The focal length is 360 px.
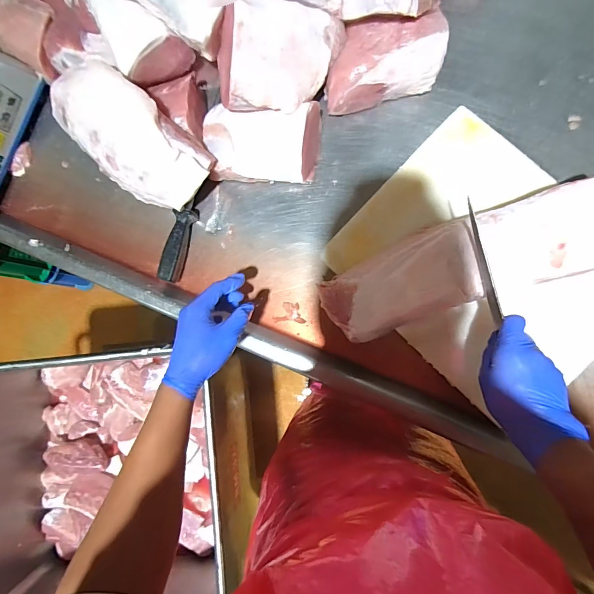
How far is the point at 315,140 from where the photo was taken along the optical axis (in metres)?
0.556

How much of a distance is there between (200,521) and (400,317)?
100.1 cm

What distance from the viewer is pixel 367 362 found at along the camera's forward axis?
1.806 feet

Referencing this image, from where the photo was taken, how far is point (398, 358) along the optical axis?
21.35 inches

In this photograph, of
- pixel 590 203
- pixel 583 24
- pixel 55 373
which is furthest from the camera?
pixel 55 373

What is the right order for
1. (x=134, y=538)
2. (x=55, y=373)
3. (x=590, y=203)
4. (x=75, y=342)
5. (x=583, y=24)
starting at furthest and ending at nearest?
(x=75, y=342), (x=55, y=373), (x=583, y=24), (x=590, y=203), (x=134, y=538)

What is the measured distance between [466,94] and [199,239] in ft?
1.590

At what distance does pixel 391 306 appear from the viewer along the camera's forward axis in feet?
1.478

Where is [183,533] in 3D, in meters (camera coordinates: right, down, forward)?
(-0.337, 0.701, 1.057)

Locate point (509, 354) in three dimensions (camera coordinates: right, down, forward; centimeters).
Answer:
(23.2, 6.3, 39.0)

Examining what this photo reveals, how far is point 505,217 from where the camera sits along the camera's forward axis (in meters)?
0.450

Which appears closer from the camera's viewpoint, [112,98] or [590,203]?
[590,203]

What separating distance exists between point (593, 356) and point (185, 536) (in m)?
1.121

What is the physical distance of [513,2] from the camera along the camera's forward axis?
0.558 meters

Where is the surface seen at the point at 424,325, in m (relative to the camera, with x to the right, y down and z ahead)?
(0.184, 0.040, 0.512)

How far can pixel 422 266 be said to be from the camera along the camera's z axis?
44.5cm

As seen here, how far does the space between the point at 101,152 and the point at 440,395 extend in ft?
1.978

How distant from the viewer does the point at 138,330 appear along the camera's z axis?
65.51 inches

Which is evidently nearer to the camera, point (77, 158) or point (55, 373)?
point (77, 158)

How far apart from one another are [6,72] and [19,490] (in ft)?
3.587

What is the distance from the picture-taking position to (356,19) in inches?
19.47

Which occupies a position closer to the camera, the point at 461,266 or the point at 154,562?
the point at 154,562

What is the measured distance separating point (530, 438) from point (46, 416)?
1299 mm
